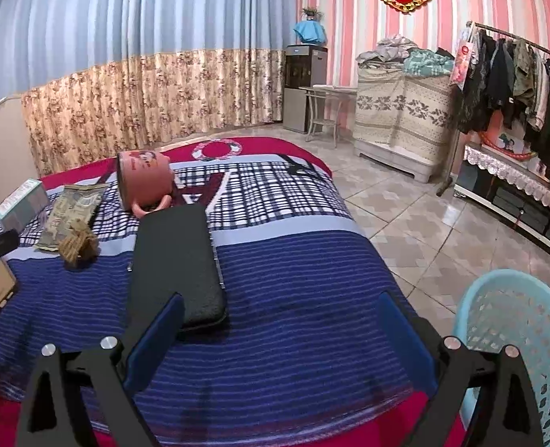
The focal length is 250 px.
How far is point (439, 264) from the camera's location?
3.008 feet

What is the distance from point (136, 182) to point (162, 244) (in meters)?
0.100

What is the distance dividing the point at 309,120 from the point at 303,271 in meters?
2.616

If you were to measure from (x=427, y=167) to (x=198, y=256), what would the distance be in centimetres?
185.9

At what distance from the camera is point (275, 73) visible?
2.501 metres

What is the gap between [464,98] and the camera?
1.074 m

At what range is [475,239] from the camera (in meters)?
1.052

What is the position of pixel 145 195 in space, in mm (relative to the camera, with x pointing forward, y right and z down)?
(273, -159, -34)

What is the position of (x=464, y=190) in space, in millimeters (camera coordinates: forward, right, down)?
(1400, 1386, -235)

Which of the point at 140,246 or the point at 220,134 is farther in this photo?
the point at 220,134

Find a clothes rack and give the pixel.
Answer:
(526, 75)

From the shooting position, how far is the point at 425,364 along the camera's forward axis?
6.1 centimetres

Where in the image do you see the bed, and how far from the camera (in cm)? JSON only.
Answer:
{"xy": [299, 278], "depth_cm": 20.1}

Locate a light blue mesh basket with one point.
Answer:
(526, 354)

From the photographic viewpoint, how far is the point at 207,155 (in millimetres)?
392

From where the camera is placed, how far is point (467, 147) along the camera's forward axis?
4.196 ft

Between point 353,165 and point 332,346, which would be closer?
point 332,346

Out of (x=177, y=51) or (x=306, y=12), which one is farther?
(x=306, y=12)

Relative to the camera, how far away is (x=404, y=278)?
859mm

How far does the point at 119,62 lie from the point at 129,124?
0.632 meters
